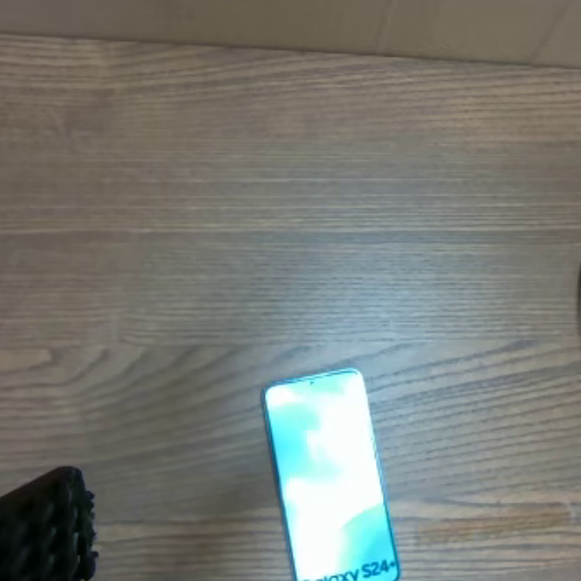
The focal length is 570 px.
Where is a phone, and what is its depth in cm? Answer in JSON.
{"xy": [345, 561], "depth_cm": 40.4}
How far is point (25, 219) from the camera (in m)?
0.423
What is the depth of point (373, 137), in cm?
48.4
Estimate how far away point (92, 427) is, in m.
0.402
